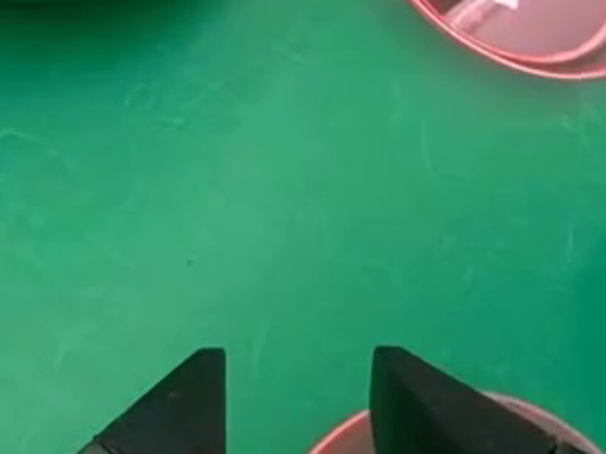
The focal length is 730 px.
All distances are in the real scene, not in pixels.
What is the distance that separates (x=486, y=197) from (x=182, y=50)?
0.451 feet

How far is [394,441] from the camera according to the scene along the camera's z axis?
94 mm

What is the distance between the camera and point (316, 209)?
0.281 m

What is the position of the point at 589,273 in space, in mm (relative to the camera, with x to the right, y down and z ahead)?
(116, 20, 309)

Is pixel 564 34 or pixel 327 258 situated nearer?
pixel 327 258

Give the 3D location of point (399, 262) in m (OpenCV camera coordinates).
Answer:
(0.036, 0.014, 0.283)

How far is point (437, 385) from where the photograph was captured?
0.092 m

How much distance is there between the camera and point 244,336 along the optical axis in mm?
253

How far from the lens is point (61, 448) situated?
221 millimetres

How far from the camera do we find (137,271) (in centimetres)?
25.0

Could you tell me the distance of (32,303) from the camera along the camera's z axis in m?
0.235

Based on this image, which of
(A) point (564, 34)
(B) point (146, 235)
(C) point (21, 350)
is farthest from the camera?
(A) point (564, 34)

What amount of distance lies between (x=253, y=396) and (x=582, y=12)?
24.9cm

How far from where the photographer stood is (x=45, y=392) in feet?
0.740

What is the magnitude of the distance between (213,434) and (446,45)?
278 millimetres

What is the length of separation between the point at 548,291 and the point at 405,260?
0.062m

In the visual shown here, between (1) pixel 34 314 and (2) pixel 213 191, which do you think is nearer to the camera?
(1) pixel 34 314

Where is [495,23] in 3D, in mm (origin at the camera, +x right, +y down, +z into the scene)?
(86, -92, 345)

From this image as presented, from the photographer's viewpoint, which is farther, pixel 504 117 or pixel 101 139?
pixel 504 117

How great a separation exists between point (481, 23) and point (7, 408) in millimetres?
261

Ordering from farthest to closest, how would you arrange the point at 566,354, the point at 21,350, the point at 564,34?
the point at 564,34
the point at 566,354
the point at 21,350

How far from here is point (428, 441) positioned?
83 millimetres

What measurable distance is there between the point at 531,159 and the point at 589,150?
31 mm
